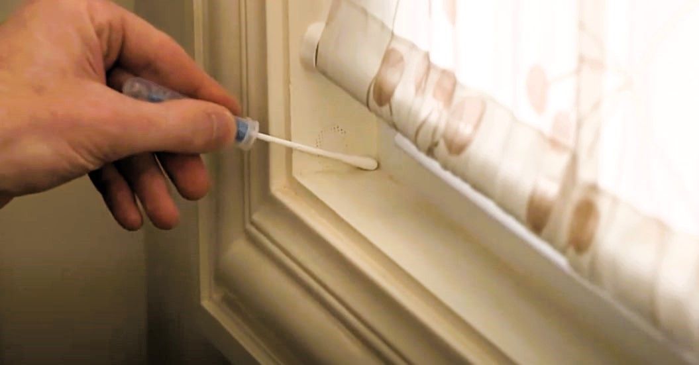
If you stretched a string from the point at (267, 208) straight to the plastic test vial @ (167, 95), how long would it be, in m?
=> About 0.079 metres
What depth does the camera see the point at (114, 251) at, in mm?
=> About 676 millimetres
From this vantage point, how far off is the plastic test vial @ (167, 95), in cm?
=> About 51.0 centimetres
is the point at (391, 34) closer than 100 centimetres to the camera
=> Yes
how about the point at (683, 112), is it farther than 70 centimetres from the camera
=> No
